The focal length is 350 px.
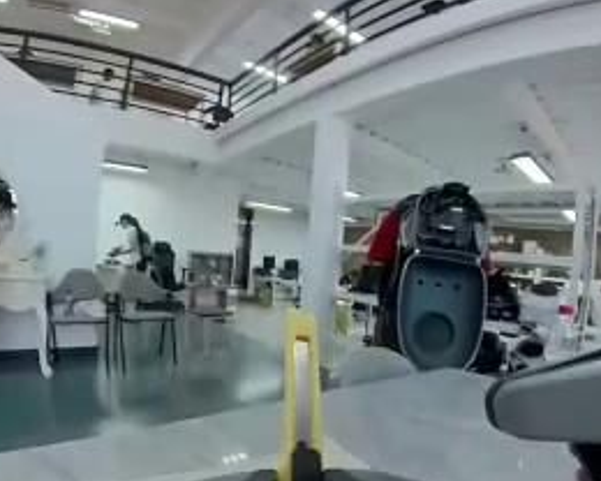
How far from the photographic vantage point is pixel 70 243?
261.9 centimetres

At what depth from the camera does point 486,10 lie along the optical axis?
195.9 cm

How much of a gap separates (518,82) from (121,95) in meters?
4.528

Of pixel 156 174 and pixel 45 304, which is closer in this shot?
pixel 45 304

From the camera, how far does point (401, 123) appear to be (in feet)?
12.185

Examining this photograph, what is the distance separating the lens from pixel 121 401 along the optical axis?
1.908 m

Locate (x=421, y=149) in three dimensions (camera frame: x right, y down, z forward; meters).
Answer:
(1.538, -1.196, 4.390)

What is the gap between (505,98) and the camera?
2652 mm

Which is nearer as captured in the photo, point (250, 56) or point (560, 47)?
point (560, 47)

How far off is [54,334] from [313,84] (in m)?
3.169

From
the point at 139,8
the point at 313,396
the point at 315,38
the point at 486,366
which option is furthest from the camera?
the point at 139,8

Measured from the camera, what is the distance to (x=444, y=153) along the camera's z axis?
4.378m

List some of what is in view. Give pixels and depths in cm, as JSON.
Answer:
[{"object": "knife", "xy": [297, 431], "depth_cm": 10.3}]

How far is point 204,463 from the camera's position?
380 millimetres

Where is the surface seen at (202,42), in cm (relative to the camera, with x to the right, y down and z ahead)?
(-174.6, -365.5, 604.1)

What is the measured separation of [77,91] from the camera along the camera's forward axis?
401.7 centimetres

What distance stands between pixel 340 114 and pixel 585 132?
243.8 centimetres

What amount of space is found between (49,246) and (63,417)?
1523mm
